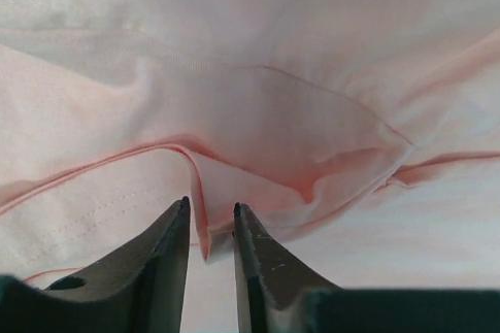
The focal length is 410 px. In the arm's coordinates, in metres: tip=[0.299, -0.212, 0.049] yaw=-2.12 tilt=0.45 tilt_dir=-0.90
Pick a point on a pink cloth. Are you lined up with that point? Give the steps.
Pink cloth: at (344, 73)
Going straight down, the gripper lands at: (203, 174)
Gap right in the picture: about 0.061 m
Gap up in the picture: about 0.042 m
Picture right, in the arm's axes = (cos(yaw), sin(yaw)) = (cos(-2.12), sin(-2.12)) = (-0.522, -0.853)
Picture up, in the arm's axes = (-sin(yaw), cos(yaw)) = (0.853, -0.522)
Move = gap right * picture right + gap up * picture up = 0.061 * (-0.522, -0.853) + 0.042 * (0.853, -0.522) = (0.004, -0.074) m
Target = tip + move = (0.299, -0.212) + (0.004, -0.074) = (0.303, -0.286) m
Distance to move = sqrt(0.004^2 + (-0.074)^2) = 0.074 m
Lined up (within 0.02 m)? 0.074 >= 0.02, so no
